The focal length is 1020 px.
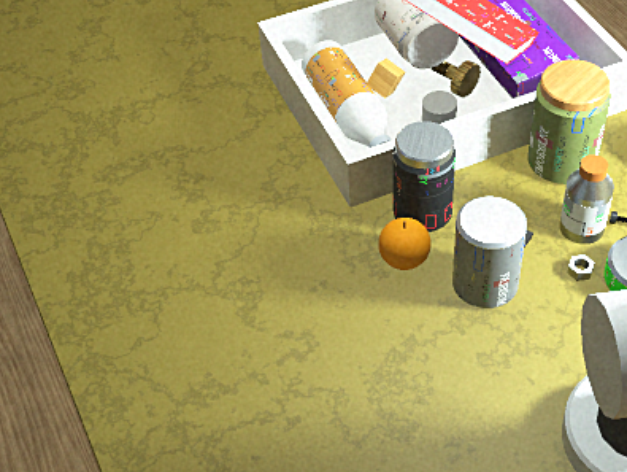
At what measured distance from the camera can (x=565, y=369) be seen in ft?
3.520

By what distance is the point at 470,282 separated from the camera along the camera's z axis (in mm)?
1102

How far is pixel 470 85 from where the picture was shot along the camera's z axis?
4.419ft

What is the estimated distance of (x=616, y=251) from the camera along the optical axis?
112.7cm

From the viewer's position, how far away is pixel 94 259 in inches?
47.81

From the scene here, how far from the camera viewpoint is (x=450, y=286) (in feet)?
3.786

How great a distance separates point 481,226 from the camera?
106.5 cm

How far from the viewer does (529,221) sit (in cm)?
121.0

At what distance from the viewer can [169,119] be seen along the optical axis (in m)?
1.368

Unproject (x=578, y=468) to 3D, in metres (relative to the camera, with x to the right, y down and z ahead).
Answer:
(0.256, 0.223, 0.983)

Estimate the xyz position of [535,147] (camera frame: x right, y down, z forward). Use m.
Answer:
(0.269, -0.108, 1.227)
